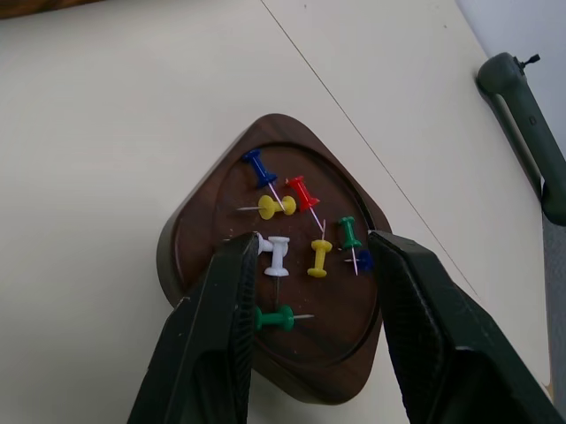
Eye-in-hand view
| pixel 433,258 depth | 7.3 cm |
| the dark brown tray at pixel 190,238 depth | 10.8 cm |
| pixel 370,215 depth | 17.6 cm |
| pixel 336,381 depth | 12.9 cm |
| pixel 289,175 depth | 15.4 cm |
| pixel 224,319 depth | 6.2 cm |
